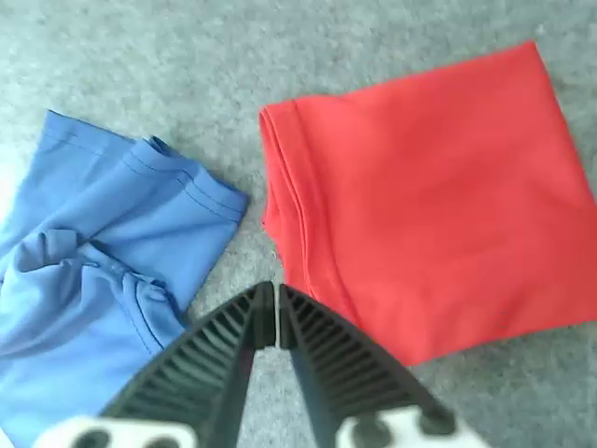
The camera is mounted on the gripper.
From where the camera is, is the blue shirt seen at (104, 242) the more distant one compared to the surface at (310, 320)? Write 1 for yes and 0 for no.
1
